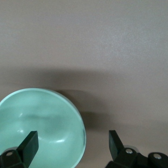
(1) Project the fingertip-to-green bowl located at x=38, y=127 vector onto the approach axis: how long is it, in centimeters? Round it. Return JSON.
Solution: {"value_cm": 7}
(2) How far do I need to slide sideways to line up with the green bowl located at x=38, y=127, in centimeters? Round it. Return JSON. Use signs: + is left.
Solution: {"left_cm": 7}
